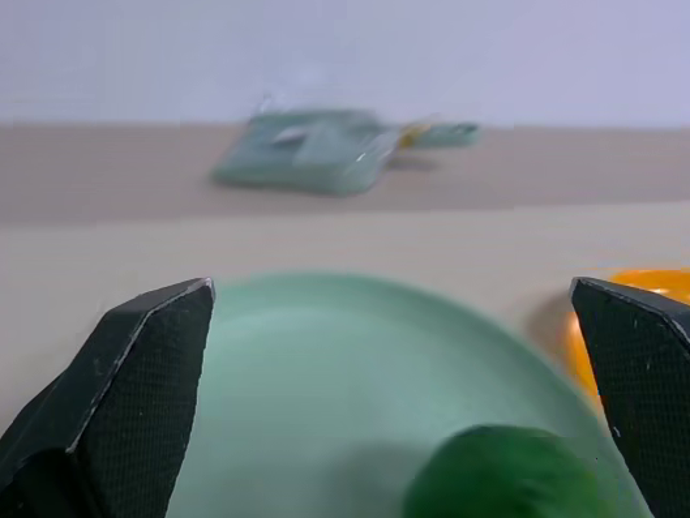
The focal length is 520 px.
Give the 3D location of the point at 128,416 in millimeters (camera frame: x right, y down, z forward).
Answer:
(-28, 20, 67)

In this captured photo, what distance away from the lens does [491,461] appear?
0.12 meters

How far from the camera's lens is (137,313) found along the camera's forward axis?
0.246 feet

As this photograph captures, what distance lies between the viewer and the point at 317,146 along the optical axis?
1.368 feet

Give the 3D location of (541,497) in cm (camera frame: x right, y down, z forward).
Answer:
(4.4, 5.3, 11.3)

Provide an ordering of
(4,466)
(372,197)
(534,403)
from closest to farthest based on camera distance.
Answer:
(4,466) < (534,403) < (372,197)

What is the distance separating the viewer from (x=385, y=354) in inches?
8.98

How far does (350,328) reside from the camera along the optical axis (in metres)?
0.24

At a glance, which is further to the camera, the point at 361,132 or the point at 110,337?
the point at 361,132

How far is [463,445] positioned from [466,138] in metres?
0.33

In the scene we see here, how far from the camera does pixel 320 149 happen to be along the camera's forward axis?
0.41 metres

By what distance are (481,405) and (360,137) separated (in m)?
0.28

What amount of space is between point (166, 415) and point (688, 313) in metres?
0.08

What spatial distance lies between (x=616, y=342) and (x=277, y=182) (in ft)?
1.03

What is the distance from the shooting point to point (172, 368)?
8.1cm

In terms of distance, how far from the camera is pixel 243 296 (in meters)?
0.23

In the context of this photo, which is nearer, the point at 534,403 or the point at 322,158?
the point at 534,403

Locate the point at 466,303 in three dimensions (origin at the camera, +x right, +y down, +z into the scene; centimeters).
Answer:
(6.5, 2.4, 27.6)

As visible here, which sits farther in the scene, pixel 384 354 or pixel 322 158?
pixel 322 158

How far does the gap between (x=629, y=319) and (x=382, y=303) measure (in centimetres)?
16.9

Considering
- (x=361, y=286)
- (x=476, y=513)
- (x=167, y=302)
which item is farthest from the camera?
(x=361, y=286)

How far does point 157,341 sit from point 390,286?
18.2cm

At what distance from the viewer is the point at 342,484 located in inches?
6.66
